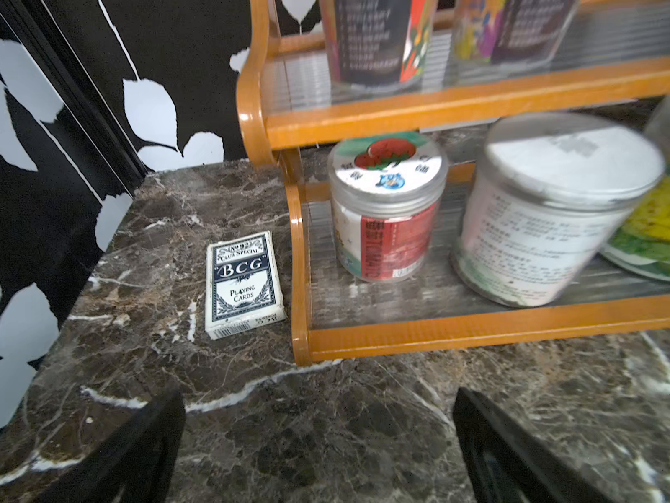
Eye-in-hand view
How much distance separates the camera from the surface at <41, 74>? A rough figure will do. Write numbers in words.
Thirty-one centimetres.

How far is the surface at <623, 451> from the surface at <41, 74>? A rough figure will do. Write numbers in words.
Sixty-two centimetres.

camera to the surface at <271, 387> distance pls
A rough figure will do. Write numbers in words.
Twenty-one centimetres.

How far back from the lens is the surface at <650, 206>? A rough figure will do. Write numbers in words.
Twenty centimetres.

Measured from the camera, is the surface at <301, 341> farther than the surface at <232, 323>? True or false?
False.

